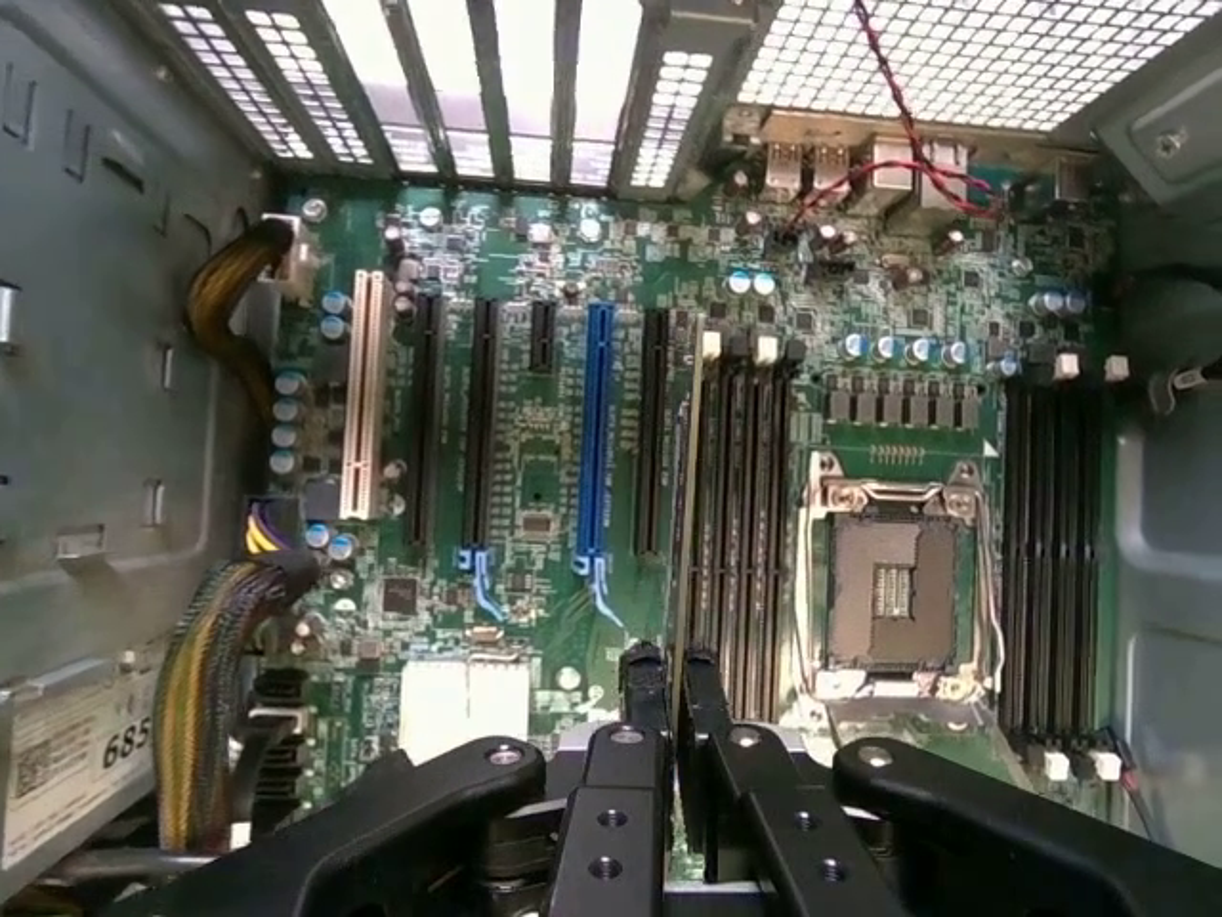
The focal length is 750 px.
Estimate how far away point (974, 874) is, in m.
0.09
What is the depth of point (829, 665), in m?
0.28
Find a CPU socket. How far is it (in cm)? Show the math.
Position in the image: (898, 574)
Opposite edges: (892, 669), (894, 518)
Size in pixels = √((894 - 892)² + (669 - 518)²) = 151 px
True size ≈ 5.7 cm
Distance from the camera = focal length × true size / size in pixels = 750 × 5.7 / 151 = 28.3 cm
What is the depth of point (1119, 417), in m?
0.29
